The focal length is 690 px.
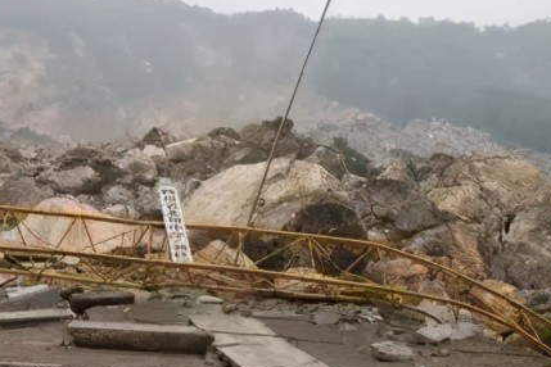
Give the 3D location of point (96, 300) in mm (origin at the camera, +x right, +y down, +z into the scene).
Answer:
(-2176, 1441, 8203)

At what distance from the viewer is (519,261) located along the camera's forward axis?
16483mm

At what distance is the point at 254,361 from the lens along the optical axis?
655cm

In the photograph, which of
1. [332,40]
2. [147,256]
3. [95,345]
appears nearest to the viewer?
[95,345]

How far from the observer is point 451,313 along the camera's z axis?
10.2 metres

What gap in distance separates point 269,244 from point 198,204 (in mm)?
3411

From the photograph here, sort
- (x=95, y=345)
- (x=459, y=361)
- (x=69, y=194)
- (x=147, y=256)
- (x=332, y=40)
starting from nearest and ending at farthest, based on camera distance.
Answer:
(x=95, y=345) < (x=459, y=361) < (x=147, y=256) < (x=69, y=194) < (x=332, y=40)

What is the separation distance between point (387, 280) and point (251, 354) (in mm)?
4988

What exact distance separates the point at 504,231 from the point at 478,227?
675mm

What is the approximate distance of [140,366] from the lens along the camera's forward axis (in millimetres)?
6067

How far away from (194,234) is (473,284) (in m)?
4.84

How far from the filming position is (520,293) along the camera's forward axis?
14.9 meters

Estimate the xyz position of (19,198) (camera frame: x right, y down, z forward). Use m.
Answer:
(-5.69, 0.32, 14.77)

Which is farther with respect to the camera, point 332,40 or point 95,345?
point 332,40

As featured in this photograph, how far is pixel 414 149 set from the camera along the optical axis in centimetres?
3179

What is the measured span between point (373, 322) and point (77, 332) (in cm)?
413

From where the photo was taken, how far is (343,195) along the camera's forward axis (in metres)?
14.8

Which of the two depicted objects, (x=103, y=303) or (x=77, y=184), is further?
(x=77, y=184)

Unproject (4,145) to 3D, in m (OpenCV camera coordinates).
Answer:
(-8.65, -1.23, 21.12)

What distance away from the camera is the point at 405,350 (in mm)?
8055

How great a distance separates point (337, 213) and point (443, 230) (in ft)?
12.4

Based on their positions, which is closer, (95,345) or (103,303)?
(95,345)

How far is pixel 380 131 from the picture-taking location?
34398 millimetres
